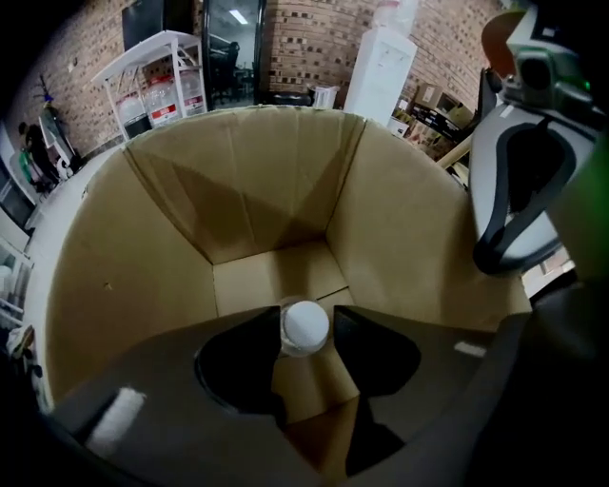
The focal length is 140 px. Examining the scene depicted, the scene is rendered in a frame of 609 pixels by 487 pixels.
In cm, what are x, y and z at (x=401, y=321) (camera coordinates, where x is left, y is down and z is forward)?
(-4.1, 3.4, 5.2)

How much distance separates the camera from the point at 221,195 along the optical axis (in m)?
0.168

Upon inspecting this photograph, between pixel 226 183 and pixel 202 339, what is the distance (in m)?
0.175

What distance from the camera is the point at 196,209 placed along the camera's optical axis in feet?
0.551

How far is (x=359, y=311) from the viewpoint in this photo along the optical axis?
0.071 m

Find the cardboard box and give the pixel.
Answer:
(144, 248)

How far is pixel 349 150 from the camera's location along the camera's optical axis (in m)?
0.176

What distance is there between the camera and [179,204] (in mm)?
152

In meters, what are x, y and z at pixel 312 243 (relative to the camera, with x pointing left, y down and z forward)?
(-0.011, 0.003, 0.316)

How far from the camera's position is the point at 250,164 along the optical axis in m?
0.152

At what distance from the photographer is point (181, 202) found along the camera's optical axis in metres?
0.150

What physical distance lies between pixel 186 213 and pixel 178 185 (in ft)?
0.145

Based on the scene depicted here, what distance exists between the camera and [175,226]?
171 millimetres

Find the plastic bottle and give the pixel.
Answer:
(304, 328)

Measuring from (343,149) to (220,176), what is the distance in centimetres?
16.3

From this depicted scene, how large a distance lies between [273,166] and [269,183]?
0.92 inches
